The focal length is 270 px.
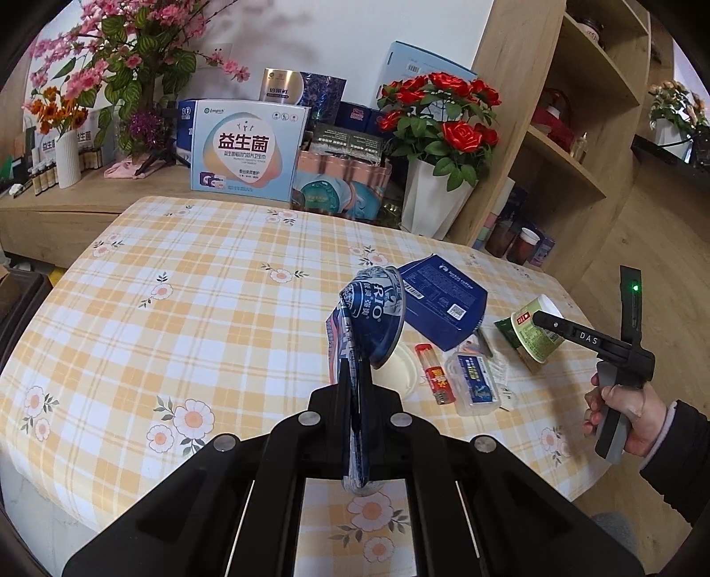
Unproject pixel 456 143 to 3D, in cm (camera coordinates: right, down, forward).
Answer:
(19.2, -28.2, 42.5)

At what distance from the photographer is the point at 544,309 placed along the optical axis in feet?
0.93

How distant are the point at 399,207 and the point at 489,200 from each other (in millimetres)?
271

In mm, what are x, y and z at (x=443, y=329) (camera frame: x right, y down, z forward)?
(114, 44, 331)

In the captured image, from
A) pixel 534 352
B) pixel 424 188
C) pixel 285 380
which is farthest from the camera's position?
pixel 424 188

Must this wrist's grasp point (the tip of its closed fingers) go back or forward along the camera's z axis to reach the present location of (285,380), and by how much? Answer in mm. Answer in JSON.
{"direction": "forward", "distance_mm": 126}

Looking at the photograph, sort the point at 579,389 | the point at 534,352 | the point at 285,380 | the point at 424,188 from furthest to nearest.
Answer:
1. the point at 424,188
2. the point at 579,389
3. the point at 534,352
4. the point at 285,380

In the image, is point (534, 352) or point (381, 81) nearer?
point (534, 352)

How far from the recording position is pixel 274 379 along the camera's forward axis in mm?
254

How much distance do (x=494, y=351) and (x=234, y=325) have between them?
0.36 meters

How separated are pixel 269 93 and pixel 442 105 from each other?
427 millimetres

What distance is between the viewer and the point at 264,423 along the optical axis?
0.711 ft

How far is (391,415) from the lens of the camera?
0.244 feet

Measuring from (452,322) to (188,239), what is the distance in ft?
1.36

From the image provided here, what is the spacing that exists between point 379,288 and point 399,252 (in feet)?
1.36

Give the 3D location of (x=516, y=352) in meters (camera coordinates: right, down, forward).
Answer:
(0.268, 0.094, 0.384)

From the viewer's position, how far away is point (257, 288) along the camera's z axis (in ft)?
1.13

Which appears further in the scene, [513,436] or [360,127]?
[360,127]

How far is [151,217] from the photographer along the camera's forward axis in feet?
1.30

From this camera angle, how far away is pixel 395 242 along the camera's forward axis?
546 millimetres

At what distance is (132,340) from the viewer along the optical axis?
0.738 feet

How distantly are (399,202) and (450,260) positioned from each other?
308 mm

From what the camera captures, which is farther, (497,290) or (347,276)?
(497,290)

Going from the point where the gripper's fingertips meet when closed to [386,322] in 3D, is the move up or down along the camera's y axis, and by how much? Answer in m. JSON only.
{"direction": "up", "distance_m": 0.024}

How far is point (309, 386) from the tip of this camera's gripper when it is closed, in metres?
0.15

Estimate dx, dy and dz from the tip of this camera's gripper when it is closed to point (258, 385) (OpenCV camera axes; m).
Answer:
(-0.091, 0.053, 0.114)

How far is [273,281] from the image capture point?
1.186ft
